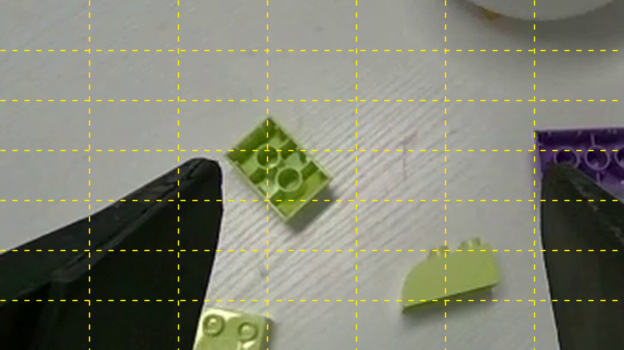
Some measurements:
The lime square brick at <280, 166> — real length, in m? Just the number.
0.048
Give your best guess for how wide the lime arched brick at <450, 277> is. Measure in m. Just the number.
0.025
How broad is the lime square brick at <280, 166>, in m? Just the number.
0.033
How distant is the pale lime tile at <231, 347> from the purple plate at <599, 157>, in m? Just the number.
0.206
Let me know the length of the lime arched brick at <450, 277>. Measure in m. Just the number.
0.045
